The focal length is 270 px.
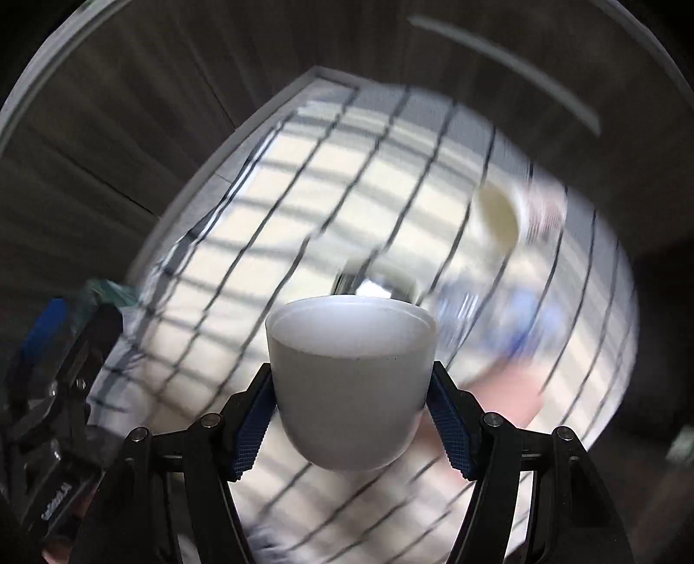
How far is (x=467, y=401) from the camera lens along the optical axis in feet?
0.263

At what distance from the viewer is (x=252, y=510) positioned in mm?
216

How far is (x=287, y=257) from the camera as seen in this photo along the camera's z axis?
0.838 feet

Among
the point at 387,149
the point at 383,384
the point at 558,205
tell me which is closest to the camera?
the point at 383,384

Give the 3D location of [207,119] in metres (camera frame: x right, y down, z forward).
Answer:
(-0.452, -0.564, 0.612)

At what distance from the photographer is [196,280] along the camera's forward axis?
25.7 cm

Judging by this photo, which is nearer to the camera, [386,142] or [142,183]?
[386,142]

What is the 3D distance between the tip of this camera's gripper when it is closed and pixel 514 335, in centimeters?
13.1

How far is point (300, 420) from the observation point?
0.286 ft

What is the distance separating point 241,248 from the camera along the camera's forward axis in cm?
26.0

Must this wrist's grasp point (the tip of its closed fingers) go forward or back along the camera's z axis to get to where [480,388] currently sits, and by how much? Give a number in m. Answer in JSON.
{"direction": "forward", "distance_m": 0.064}

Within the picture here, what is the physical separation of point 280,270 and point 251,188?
0.109 m

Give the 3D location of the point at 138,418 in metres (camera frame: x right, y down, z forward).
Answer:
(-0.274, 0.156, 0.236)

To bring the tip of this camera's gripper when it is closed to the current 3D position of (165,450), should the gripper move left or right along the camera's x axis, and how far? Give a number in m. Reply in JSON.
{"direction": "left", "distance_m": 0.058}

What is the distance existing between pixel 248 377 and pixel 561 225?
35.7 cm

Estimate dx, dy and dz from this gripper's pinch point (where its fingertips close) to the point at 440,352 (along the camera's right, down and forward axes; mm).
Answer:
(83, 15, 107)

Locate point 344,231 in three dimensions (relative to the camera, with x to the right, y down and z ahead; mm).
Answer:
(-6, -65, 257)

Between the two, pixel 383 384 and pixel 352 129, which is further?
pixel 352 129

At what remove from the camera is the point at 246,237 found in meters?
0.261

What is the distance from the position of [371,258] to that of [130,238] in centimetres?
83.7

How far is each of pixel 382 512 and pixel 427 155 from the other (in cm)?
39.9

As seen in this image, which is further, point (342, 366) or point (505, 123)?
point (505, 123)

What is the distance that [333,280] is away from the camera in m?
0.251

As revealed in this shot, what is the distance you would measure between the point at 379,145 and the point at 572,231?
26.6cm

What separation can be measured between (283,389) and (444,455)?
21.7 centimetres

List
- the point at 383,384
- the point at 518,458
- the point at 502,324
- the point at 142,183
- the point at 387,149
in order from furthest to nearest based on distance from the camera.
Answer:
the point at 142,183 > the point at 387,149 > the point at 502,324 > the point at 383,384 > the point at 518,458

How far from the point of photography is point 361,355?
0.077 m
